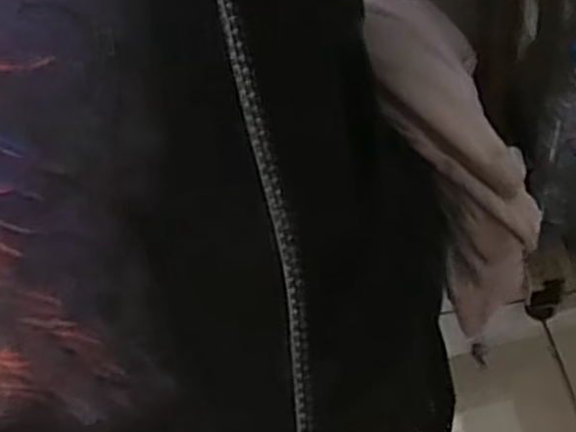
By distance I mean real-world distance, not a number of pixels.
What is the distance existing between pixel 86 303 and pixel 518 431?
33.12 inches

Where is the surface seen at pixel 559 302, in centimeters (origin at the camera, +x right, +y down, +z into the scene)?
(41.1, 13.1, 111.5)

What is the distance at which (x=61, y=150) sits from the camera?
0.23 meters

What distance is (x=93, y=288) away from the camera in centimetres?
26.2

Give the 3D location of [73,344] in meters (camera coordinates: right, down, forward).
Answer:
(-0.069, 0.042, 0.283)

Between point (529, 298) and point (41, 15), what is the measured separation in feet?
3.30

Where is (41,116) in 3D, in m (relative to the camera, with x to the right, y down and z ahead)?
(-0.065, -0.028, 0.223)

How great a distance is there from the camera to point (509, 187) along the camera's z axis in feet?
1.57

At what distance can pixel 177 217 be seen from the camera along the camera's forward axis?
25.1cm

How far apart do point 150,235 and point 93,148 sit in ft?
0.12

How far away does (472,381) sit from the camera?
104.1 centimetres

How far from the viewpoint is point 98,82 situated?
22.1cm

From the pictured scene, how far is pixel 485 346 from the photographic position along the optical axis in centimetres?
107.7

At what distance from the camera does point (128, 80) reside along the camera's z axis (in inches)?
8.75

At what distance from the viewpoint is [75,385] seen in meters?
0.30
